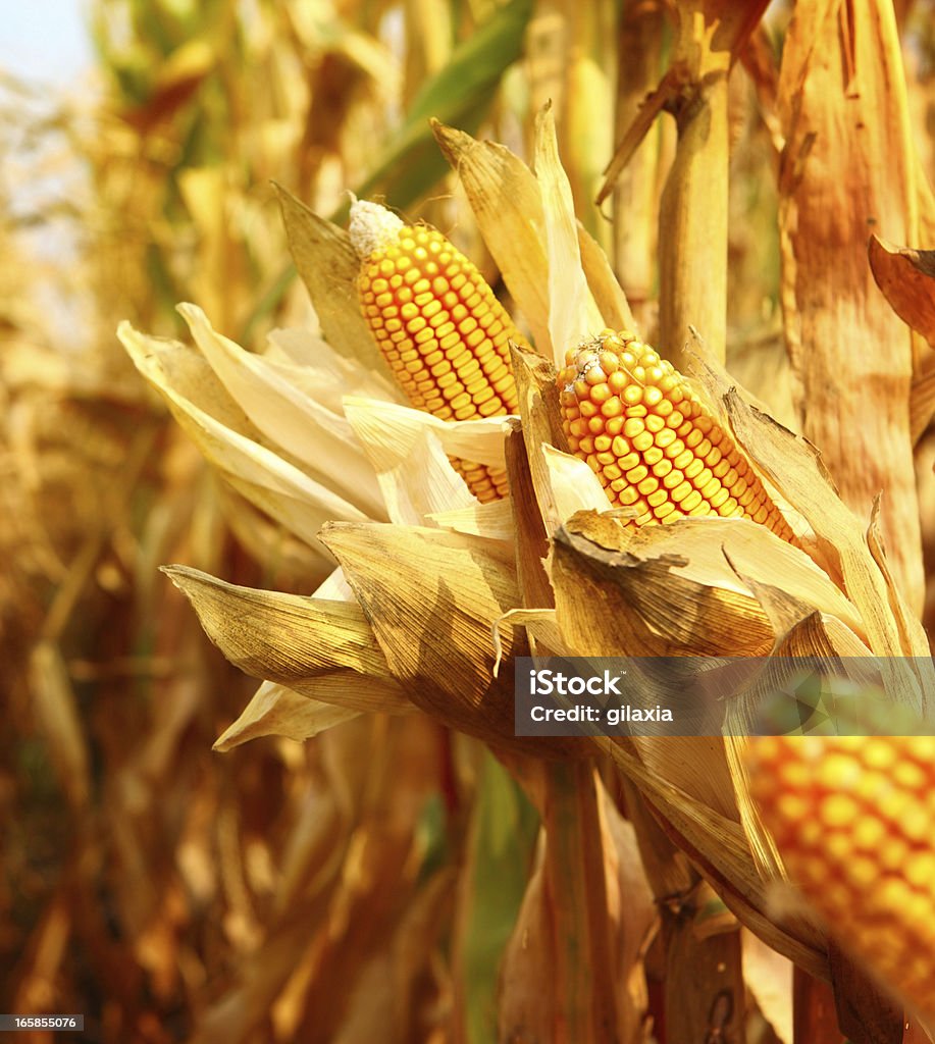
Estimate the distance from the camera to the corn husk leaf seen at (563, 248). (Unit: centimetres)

61.2 centimeters

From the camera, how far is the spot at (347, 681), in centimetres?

58.4 centimeters

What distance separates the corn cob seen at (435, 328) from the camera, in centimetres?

61.6 centimeters

